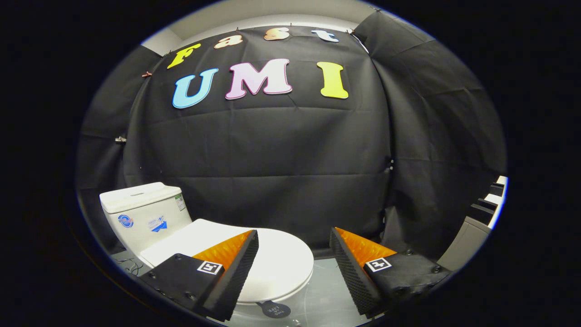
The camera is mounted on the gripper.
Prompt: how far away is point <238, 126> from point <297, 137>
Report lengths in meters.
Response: 0.304 meters.

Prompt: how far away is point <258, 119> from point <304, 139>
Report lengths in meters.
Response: 0.260 meters.

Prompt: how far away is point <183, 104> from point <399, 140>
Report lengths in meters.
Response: 1.299 meters.

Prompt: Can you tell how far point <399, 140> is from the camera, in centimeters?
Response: 68.6 centimeters.

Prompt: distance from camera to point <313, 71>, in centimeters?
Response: 67.5 centimeters.

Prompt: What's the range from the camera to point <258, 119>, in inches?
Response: 26.8 inches.

